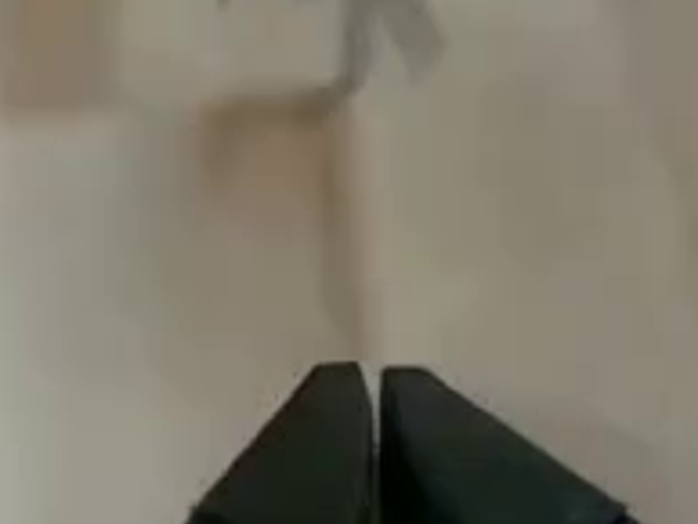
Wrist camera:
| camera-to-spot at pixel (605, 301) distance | 4.9 inches |
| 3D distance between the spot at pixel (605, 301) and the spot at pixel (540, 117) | 0.9 inches |
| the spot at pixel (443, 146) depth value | 5.3 inches |
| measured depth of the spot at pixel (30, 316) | 4.9 inches |
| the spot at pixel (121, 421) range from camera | 4.7 inches |
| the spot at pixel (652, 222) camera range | 5.1 inches |
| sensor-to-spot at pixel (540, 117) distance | 5.3 inches |
